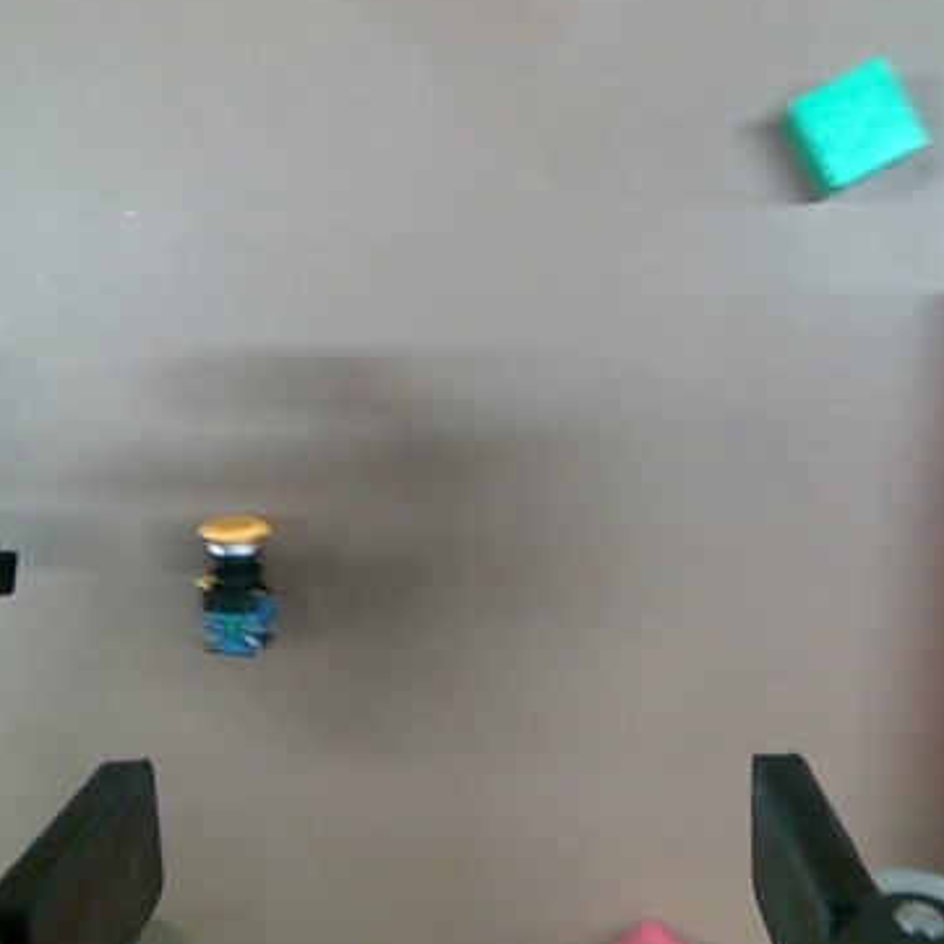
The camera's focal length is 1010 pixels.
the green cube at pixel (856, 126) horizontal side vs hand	right
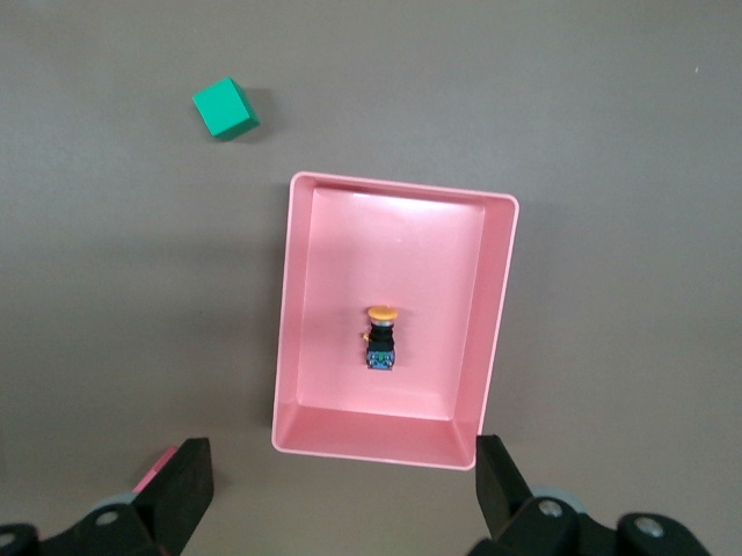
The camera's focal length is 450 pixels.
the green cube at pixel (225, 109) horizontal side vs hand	left
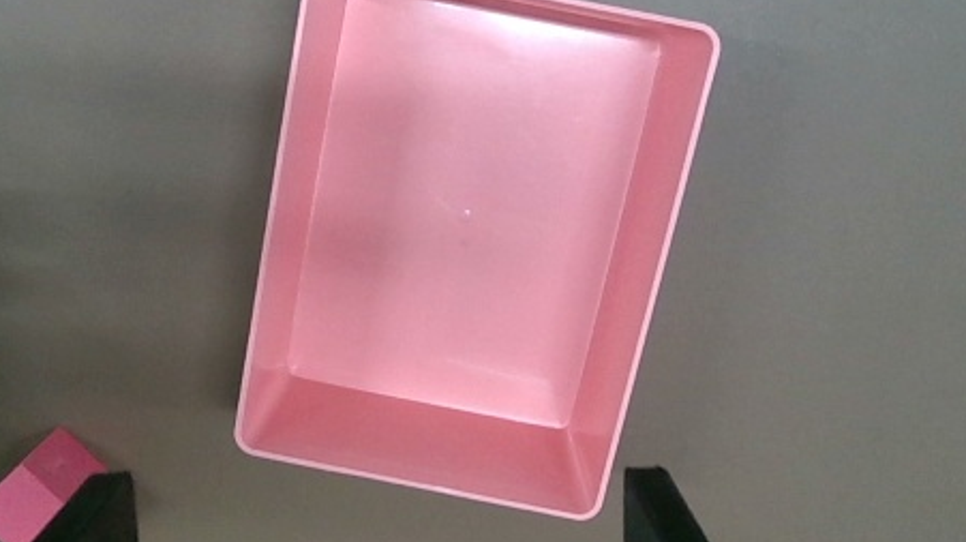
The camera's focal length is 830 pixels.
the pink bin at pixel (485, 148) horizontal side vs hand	right
